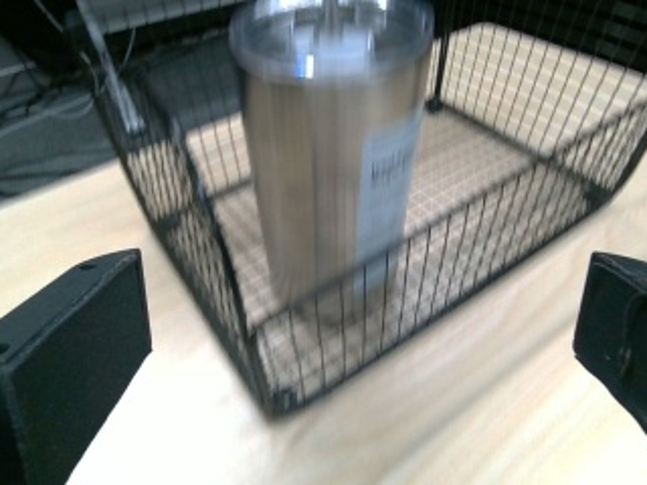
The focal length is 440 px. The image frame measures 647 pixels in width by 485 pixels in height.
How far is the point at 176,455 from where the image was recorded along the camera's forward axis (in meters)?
0.24

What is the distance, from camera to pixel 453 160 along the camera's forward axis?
1.316 feet

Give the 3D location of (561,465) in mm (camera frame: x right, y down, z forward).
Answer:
(122, 115, 225)

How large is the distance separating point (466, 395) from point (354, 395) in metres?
0.06

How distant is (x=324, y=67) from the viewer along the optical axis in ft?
0.54

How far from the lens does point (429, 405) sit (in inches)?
9.85

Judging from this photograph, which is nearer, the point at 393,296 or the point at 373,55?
the point at 373,55

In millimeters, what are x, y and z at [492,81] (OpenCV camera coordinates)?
(193, -184, 502)

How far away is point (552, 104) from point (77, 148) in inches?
62.89

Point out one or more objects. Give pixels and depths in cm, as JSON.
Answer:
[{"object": "tumbler", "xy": [338, 152], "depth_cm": 18.7}]

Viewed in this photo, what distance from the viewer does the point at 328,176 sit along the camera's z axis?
196 millimetres

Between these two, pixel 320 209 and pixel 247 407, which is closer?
pixel 320 209

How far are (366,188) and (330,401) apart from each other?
0.423ft

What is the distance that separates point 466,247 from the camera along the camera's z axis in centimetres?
32.7

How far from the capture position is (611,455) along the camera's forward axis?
0.746 feet

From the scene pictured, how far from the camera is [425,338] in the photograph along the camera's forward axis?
0.28 meters

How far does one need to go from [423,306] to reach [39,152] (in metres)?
1.72

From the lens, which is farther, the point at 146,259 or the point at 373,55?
the point at 146,259
